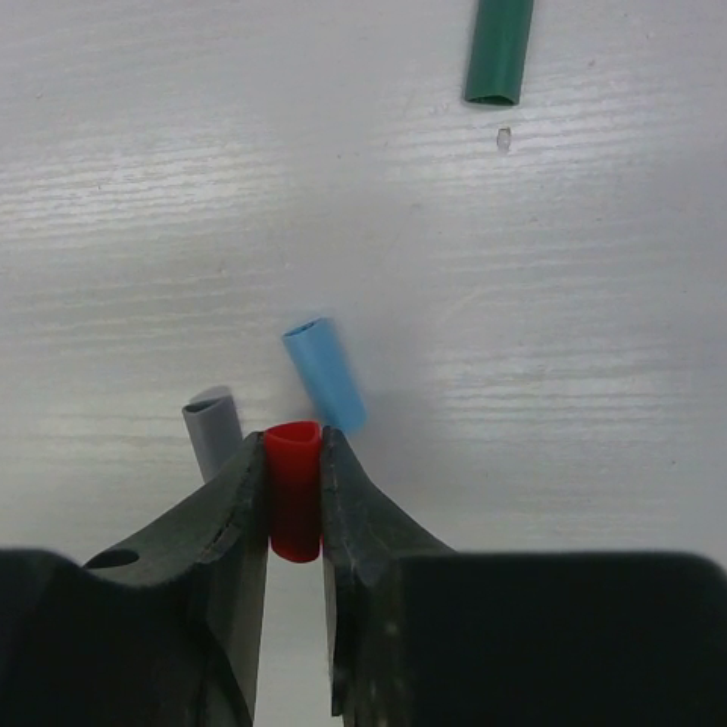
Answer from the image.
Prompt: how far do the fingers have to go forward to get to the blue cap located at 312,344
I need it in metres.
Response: 0.024

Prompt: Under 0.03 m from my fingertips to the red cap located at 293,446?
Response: yep

